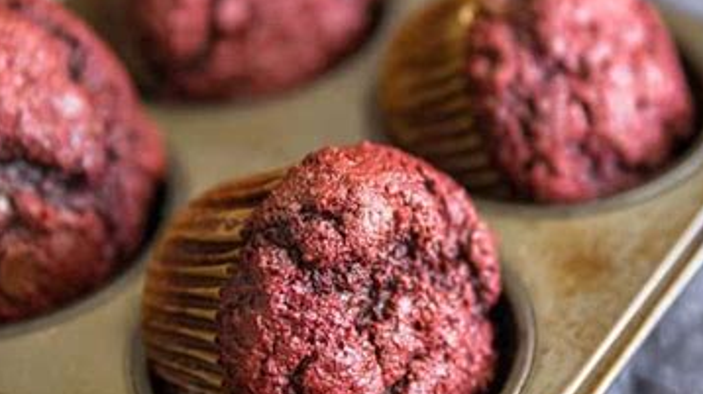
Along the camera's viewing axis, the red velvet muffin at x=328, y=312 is 18.7 inches out.
